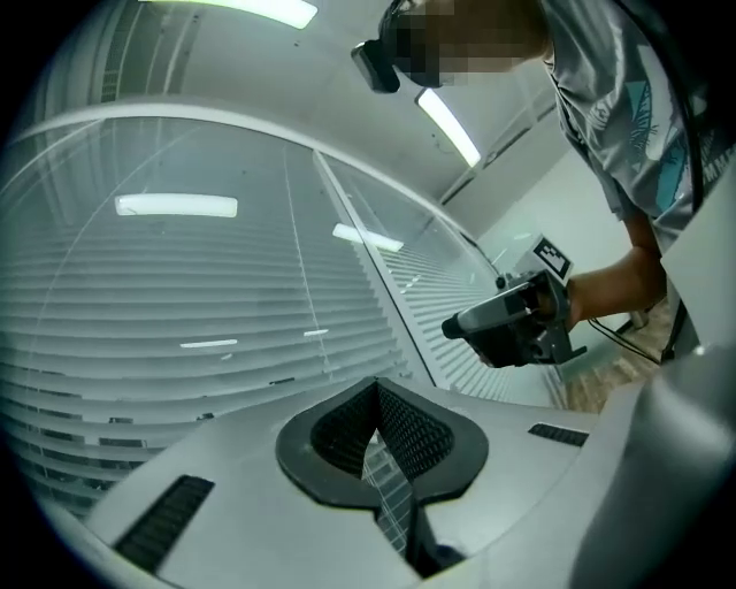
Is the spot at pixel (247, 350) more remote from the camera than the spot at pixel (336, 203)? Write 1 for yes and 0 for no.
0

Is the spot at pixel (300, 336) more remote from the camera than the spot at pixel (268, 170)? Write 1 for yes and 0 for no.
0

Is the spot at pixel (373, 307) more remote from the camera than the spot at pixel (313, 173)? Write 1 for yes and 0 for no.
0

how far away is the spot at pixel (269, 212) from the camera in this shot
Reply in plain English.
36.6 cm.

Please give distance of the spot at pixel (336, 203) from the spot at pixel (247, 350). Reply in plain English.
Roughly 52.1 cm in a straight line.

